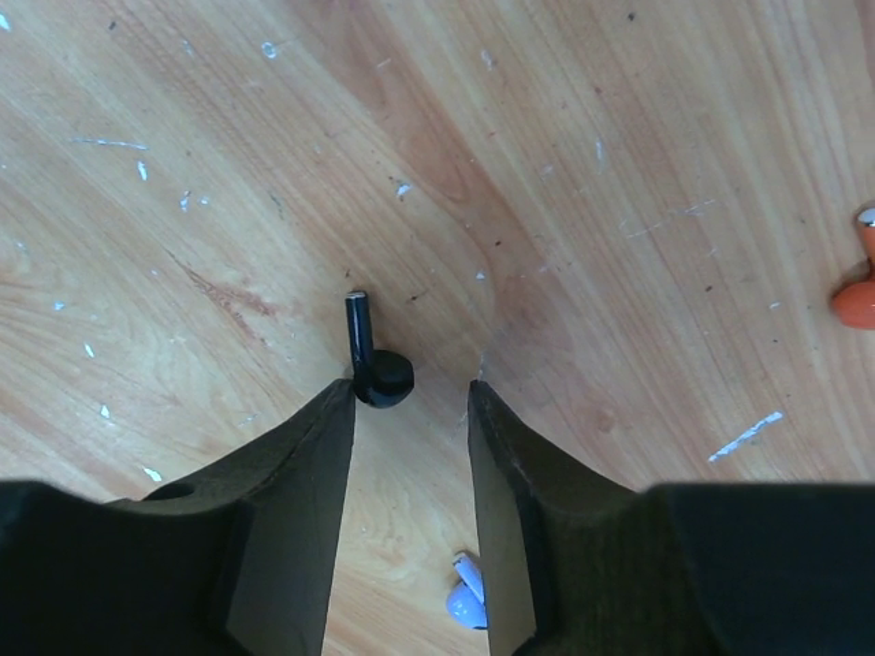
Must the end effector translate rightward to align with the orange earbud at (x=855, y=301)? Return a boolean.
True

depth of the black earbud at (x=380, y=372)
I need it in inches. A rough figure will do. Leave out the unit.
6

